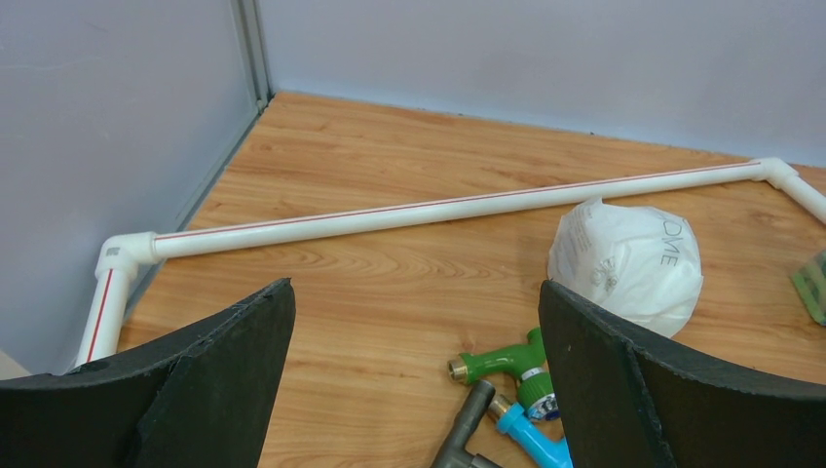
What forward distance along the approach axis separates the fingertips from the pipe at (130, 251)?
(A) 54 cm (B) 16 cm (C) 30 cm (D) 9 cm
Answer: B
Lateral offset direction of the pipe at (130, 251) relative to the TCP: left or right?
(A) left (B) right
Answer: A
